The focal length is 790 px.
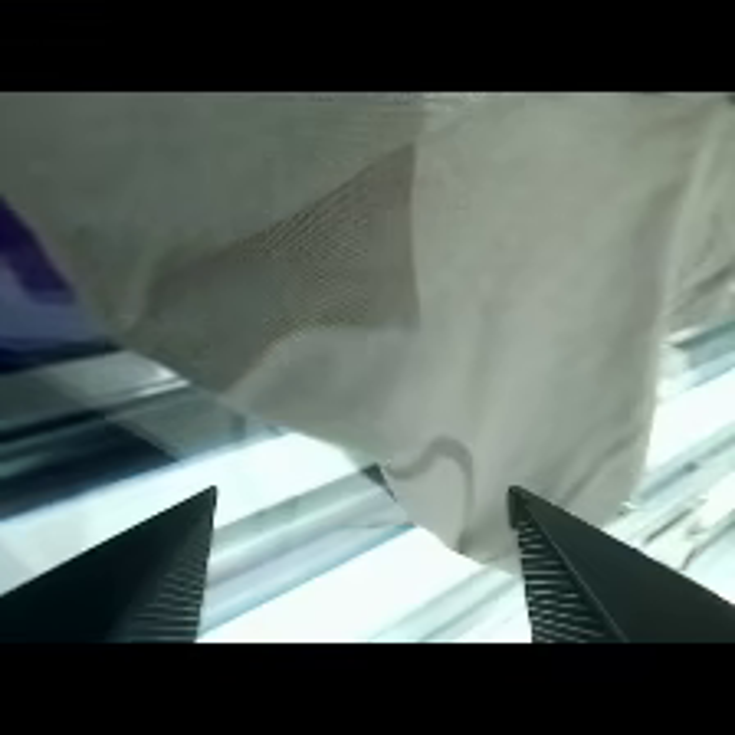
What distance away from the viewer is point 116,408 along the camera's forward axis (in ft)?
0.494

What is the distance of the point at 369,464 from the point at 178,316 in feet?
0.293

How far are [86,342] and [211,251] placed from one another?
2.7 centimetres

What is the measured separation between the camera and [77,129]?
0.379 ft

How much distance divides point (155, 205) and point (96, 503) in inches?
2.57

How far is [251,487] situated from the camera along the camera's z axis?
19.1 cm

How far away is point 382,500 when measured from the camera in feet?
0.777

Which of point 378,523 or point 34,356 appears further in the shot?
point 378,523

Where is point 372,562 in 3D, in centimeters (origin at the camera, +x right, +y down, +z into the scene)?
(1.0, 5.9, 25.4)

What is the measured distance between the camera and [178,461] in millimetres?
170

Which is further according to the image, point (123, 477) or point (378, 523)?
point (378, 523)

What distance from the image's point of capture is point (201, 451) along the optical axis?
6.80 inches

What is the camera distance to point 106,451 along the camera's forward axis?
0.155 meters

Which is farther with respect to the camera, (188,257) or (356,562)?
(356,562)

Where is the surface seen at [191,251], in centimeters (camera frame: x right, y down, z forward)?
(-2.7, -2.3, 14.0)

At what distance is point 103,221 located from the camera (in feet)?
0.414

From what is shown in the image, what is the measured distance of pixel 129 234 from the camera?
131mm

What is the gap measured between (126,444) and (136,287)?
0.118ft

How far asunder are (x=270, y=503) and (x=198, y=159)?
0.098 meters

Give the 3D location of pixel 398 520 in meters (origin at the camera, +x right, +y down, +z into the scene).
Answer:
(0.018, 0.044, 0.250)

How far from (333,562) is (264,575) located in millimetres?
28
